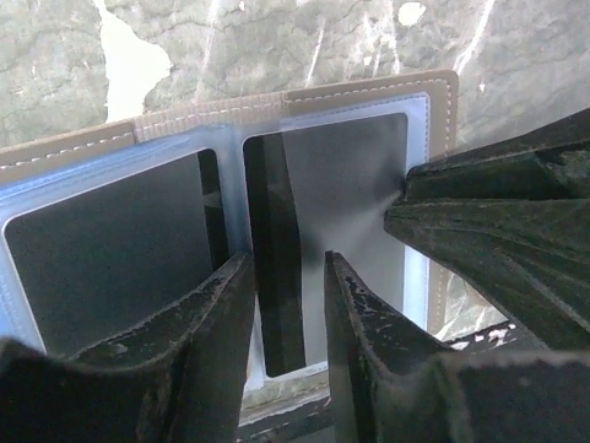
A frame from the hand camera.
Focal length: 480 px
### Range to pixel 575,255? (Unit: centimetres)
Pixel 575,255 has a depth from the camera of 9.3 centimetres.

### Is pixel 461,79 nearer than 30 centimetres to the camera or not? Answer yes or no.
Yes.

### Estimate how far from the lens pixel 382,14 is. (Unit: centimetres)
The camera sees pixel 382,14 at a depth of 13.5 centimetres.

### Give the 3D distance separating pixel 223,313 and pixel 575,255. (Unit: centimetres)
Between pixel 223,313 and pixel 575,255, the distance is 7.2 centimetres.

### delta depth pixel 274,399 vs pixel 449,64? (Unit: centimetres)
In this image, pixel 274,399 is behind pixel 449,64 by roughly 3.7 centimetres.

